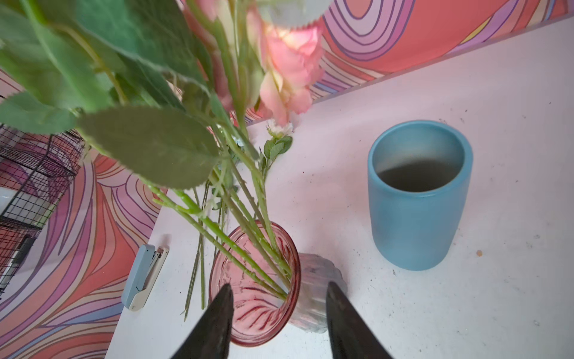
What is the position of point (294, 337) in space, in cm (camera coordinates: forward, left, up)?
(33.8, -2.9, -24.8)

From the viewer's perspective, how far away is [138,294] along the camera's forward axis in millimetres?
515

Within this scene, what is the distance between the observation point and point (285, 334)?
34.5 centimetres

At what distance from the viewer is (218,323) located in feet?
0.225

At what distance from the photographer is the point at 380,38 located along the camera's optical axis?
1.532 feet

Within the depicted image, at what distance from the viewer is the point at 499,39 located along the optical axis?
1.383 feet

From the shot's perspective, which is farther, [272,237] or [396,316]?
[396,316]

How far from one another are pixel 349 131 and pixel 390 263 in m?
0.282

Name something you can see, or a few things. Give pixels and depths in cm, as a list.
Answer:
- blue cup [416,199]: 15.2 cm

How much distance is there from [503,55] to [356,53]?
0.901 ft

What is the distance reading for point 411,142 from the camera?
19.2 cm

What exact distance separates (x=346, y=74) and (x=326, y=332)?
0.552m

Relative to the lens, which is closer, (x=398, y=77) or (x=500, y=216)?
(x=500, y=216)

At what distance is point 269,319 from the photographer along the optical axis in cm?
17.8

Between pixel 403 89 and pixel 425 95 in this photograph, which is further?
pixel 403 89

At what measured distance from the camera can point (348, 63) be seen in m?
0.523

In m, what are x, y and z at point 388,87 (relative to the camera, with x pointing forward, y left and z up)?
(0.485, -0.271, 0.206)

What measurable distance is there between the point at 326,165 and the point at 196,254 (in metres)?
0.396
